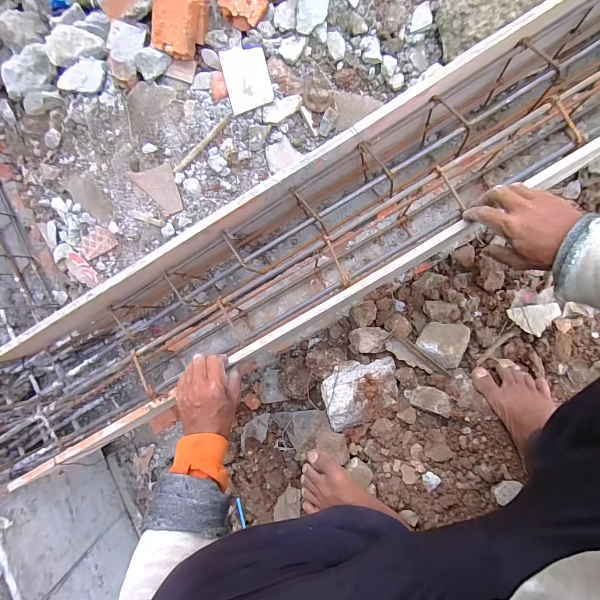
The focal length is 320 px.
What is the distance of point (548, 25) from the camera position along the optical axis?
523 millimetres

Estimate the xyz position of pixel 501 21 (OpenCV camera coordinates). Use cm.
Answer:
(36.1, -49.9, 56.8)

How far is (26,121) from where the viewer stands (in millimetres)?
844

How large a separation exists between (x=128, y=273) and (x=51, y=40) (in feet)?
2.248

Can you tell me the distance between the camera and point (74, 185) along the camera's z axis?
0.829 m

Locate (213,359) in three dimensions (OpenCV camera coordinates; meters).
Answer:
(-0.123, 0.084, 0.449)

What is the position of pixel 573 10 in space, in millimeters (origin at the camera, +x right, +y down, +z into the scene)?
(456, -482, 528)

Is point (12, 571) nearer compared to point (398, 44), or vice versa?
point (12, 571)

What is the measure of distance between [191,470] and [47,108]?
0.975 m

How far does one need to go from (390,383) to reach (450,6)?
0.739m

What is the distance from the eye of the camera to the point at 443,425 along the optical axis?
1.848ft

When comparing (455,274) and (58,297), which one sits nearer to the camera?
(455,274)

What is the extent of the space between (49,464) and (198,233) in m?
0.457

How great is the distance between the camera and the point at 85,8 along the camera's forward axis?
0.775 metres

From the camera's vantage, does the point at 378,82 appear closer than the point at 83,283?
Yes

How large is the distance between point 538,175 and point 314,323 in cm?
44.8

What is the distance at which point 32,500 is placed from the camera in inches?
22.22

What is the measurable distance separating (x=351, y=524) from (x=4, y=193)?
122.6cm

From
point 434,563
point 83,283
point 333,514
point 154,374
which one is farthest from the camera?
point 83,283

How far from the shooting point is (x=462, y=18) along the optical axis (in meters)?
0.609

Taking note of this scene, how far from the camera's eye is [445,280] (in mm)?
633

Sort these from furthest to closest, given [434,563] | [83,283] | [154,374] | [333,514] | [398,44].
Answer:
[83,283] > [154,374] > [398,44] > [333,514] > [434,563]

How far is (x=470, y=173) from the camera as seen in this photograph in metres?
0.648
